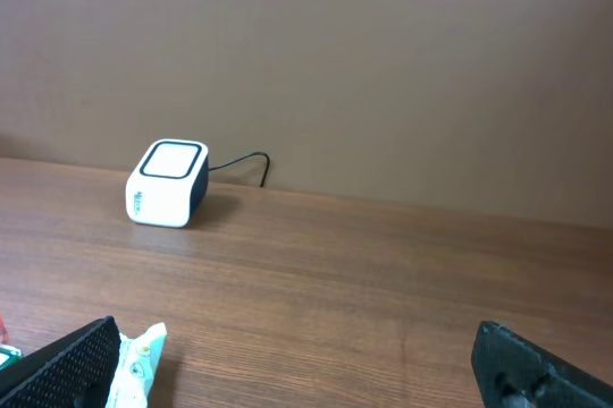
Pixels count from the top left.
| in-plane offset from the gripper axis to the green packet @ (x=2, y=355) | left: 21 cm; down: 14 cm |
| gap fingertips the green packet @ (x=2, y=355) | 28 cm |
